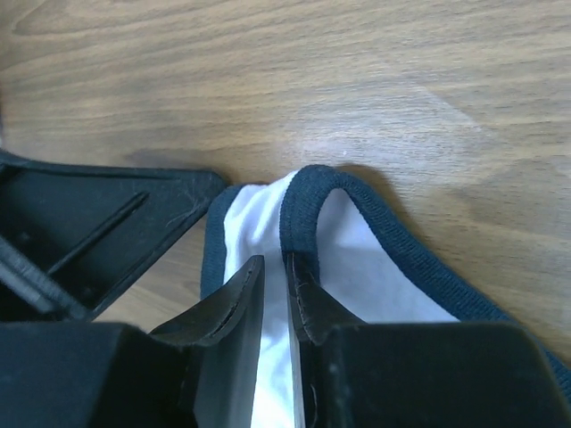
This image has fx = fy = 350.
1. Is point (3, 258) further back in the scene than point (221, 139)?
No
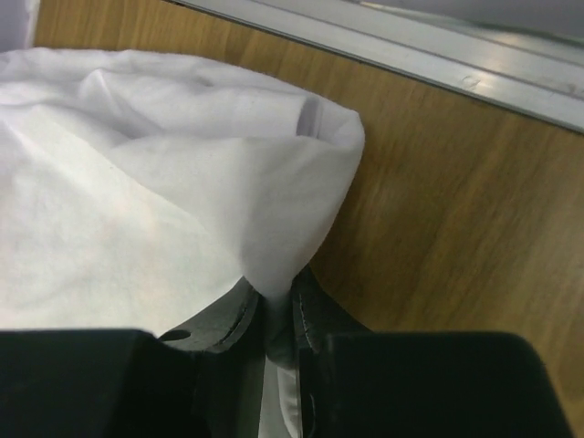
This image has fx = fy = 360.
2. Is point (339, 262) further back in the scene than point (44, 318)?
No
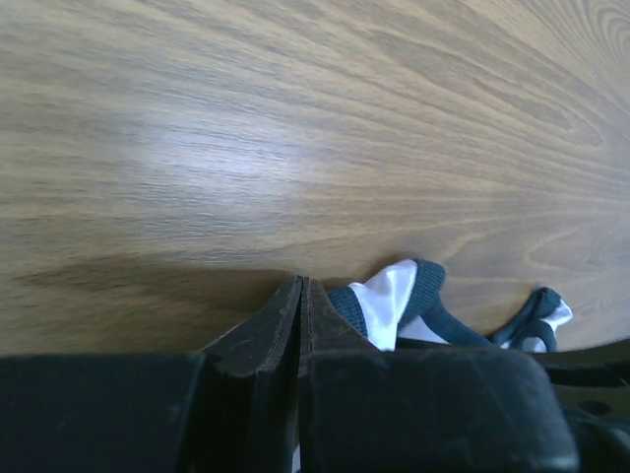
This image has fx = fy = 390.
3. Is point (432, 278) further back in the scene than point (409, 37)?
Yes
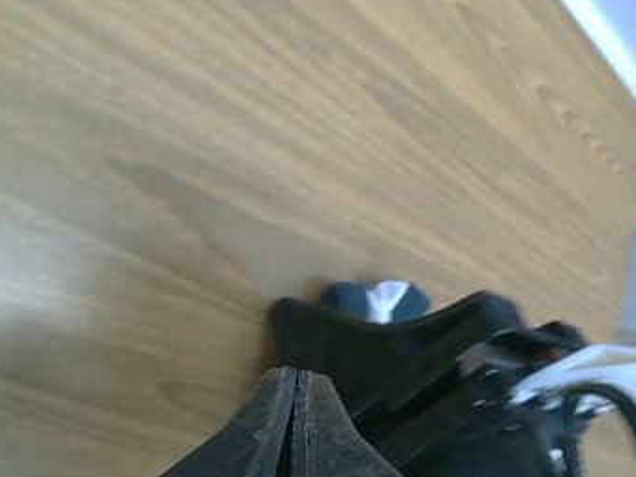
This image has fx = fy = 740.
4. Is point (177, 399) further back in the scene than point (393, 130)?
No
